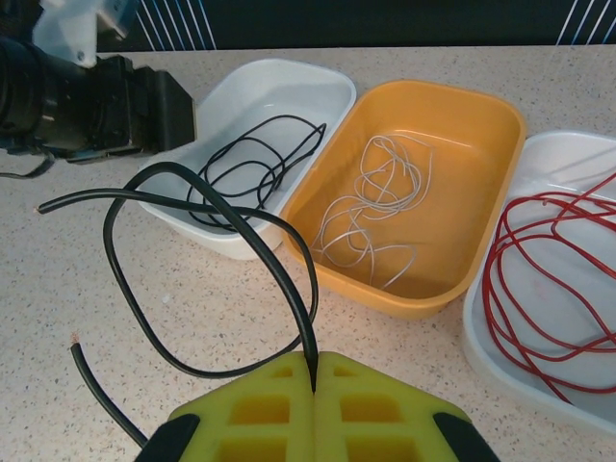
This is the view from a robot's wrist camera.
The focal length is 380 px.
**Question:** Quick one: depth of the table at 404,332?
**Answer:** 32.4 centimetres

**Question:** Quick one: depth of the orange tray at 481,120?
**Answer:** 38.5 centimetres

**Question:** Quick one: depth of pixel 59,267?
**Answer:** 40.8 centimetres

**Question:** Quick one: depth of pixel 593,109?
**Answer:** 43.2 centimetres

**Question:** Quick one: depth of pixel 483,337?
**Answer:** 31.1 centimetres

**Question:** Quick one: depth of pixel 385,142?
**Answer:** 43.3 centimetres

